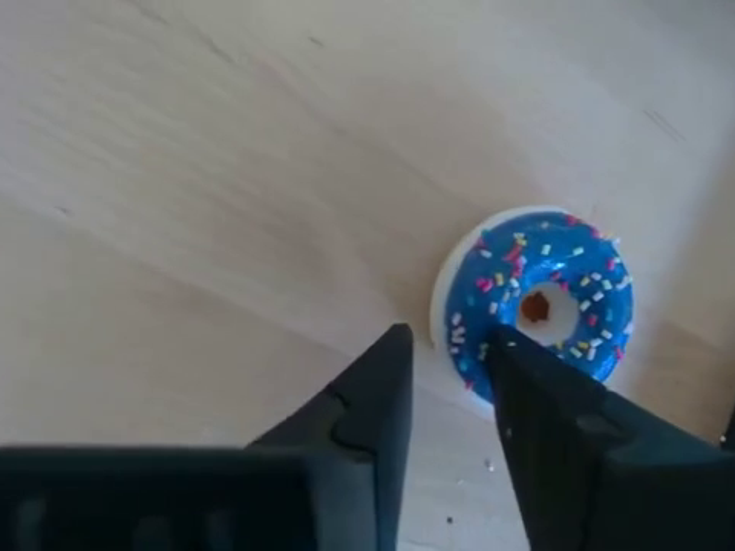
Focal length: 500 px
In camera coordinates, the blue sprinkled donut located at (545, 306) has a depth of 11.6 centimeters.
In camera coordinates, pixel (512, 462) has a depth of 9.0 centimeters.
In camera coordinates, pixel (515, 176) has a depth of 12.7 centimeters.
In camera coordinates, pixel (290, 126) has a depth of 11.4 centimeters.
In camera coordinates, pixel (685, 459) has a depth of 5.2 centimeters.
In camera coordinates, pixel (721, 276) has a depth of 14.6 centimeters.
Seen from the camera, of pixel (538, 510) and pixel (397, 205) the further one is pixel (397, 205).
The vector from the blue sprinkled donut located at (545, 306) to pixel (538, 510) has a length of 5.1 centimeters.
